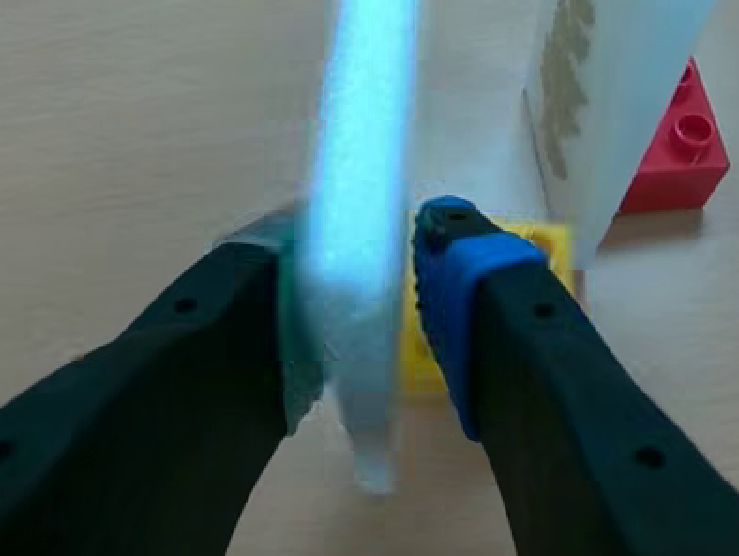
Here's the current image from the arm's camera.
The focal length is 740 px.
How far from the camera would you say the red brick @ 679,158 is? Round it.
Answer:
16 cm
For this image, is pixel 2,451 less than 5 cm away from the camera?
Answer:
nope
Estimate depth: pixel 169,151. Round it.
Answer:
20 cm
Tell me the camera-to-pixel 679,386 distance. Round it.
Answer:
16 cm
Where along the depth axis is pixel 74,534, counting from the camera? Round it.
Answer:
7 cm
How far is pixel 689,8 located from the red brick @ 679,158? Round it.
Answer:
8 cm
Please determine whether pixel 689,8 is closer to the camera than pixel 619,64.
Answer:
yep
